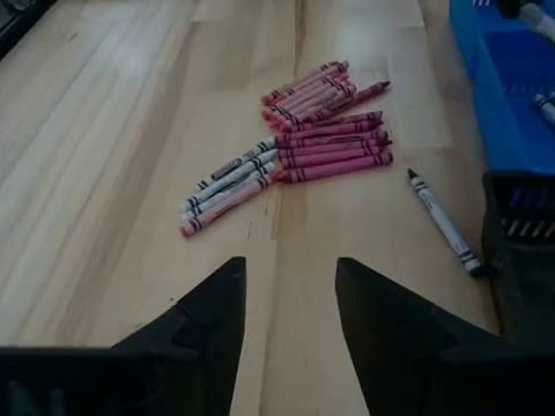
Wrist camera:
Input: What's the z-distance of the spot at column 503, row 81 from the camera (cm)? Digits only.
Output: 31.9
Input: Need depth of the spot at column 390, row 335 from the camera. Give it in cm. Digits only.
Output: 7.3
Input: How far into the scene is the spot at column 42, row 207, counting from the camera (cm)? Digits only.
Output: 30.0
